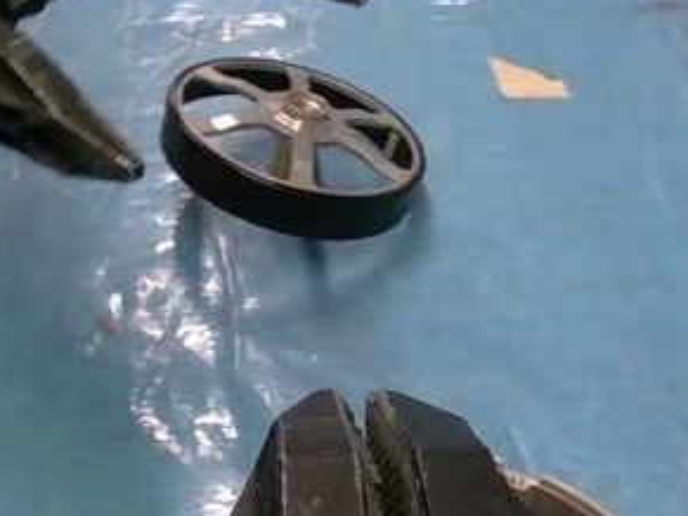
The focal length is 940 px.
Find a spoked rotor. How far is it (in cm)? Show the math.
Position in the image: (294, 147)
Edge pixels: (167, 114), (419, 186)
Apparent span = √((419 − 167)² + (186 − 114)²) = 262 px
True span ≈ 7.8 cm
Depth = focal length × true span / apparent span = 940 × 7.8 / 262 = 28.0 cm
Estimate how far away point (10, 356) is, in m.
0.262
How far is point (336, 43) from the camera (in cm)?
37.2
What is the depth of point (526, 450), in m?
0.236
